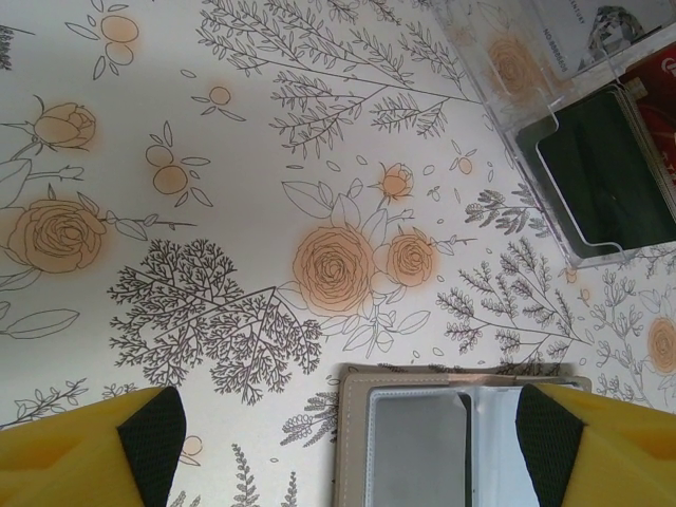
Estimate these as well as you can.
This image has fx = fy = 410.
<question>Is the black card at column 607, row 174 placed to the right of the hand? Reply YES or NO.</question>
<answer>YES</answer>
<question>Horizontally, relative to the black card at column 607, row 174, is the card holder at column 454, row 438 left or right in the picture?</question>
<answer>left</answer>
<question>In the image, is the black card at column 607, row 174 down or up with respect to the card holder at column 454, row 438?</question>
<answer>up</answer>
